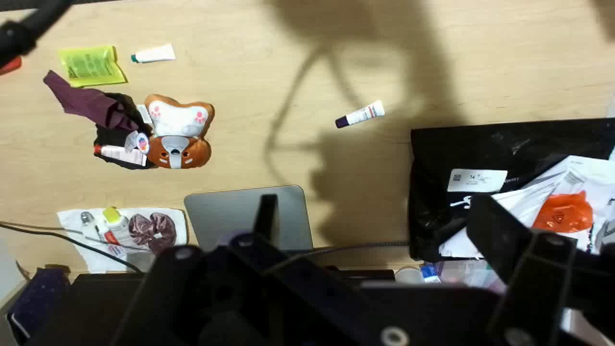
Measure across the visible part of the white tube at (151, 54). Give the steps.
Actual size ≈ 7.0 cm
Endpoints: (131, 56), (174, 52)
Size in pixels = √((174 - 131)² + (56 - 52)²) = 43 px
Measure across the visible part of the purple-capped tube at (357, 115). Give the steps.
Actual size ≈ 8.5 cm
Endpoints: (335, 123), (383, 107)
Size in pixels = √((383 - 335)² + (123 - 107)²) = 51 px
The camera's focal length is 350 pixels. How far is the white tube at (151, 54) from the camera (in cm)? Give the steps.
Depth = focal length · actual size / size in pixels = 350 · 7.0 / 43 = 57.0 cm
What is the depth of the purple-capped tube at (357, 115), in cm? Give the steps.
Depth = focal length · actual size / size in pixels = 350 · 8.5 / 51 = 58.3 cm
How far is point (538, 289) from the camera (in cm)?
8.7
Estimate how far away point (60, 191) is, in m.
0.730
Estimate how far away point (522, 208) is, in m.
0.628
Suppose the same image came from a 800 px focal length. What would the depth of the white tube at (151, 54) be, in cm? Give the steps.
Depth = focal length · actual size / size in pixels = 800 · 7.0 / 43 = 130.2 cm
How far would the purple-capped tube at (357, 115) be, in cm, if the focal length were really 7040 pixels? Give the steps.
Depth = focal length · actual size / size in pixels = 7040 · 8.5 / 51 = 1173.3 cm
